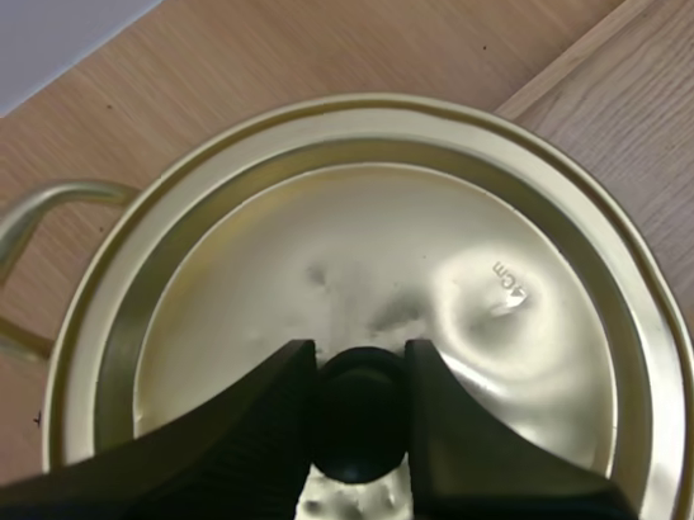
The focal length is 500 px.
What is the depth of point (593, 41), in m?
0.21
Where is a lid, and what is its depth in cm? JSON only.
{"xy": [381, 241], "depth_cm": 14.1}
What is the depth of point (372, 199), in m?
0.14
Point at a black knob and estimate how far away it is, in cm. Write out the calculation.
Pixel: (360, 422)
Opposite edges: (359, 348), (359, 483)
Span in pixels = 483 - 348 = 135 px
Physical span ≈ 3.2 cm
Distance from the camera = focal length * physical span / span in pixels = 500 * 3.2 / 135 = 11.9 cm
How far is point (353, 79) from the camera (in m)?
0.23
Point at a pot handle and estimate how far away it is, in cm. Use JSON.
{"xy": [37, 207], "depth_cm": 12.2}
